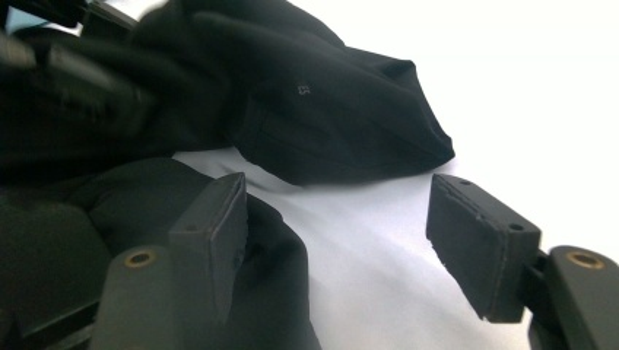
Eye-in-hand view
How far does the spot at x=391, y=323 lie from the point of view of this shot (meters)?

0.113 m

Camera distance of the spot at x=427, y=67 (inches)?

7.6 in

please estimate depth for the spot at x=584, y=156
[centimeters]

14.8 cm

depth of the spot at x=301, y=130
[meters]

0.132 m

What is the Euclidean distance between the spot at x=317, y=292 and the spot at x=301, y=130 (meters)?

0.064 m

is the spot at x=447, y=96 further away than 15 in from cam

no

